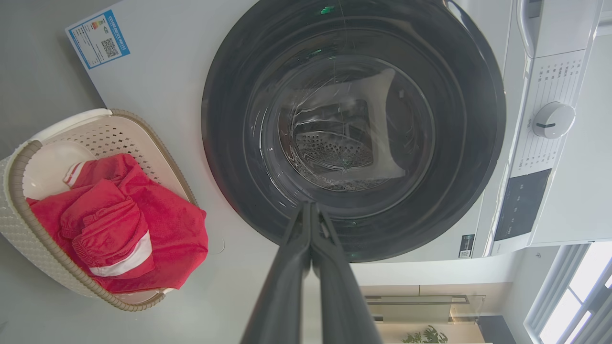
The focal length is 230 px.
<question>hey which is further back, the spot at (202, 49) or the spot at (140, 180)
Reply in plain English.</question>
<answer>The spot at (140, 180) sits farther back.</answer>
<question>hey which is further back, the spot at (531, 115) or the spot at (266, 245)
Reply in plain English.</question>
<answer>The spot at (266, 245) sits farther back.</answer>
<question>Give the depth of the spot at (94, 14) relative to the camera. [cm] Reply in plain English.</question>
<answer>The depth is 30.0cm.</answer>
<question>How far into the scene is the spot at (191, 129), counting from the camera (cm)? Reply in plain English.</question>
<answer>36.9cm from the camera.</answer>
